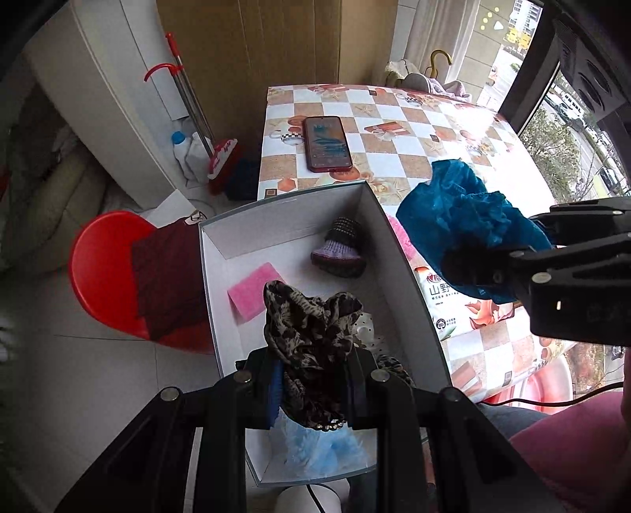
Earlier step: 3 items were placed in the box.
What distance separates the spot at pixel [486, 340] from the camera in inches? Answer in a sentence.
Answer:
It's roughly 11.1 inches from the lens.
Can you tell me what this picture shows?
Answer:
A gripper holds a dark patterned cloth over an open white box with a few items in it, beside a table with a checked cloth, while another gripper holds a blue plastic bag.
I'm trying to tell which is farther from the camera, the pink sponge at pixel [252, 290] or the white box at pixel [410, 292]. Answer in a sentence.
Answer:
That would be the pink sponge.
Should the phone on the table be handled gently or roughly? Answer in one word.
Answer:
Gently
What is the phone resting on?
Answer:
The phone is resting on the table with the checked tablecloth.
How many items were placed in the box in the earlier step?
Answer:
In the earlier step, 3 items were placed in the box.
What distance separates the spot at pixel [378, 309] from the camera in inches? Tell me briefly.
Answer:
Around 12.0 inches.
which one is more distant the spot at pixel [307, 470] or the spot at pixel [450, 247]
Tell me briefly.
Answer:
Probably the spot at pixel [307, 470].
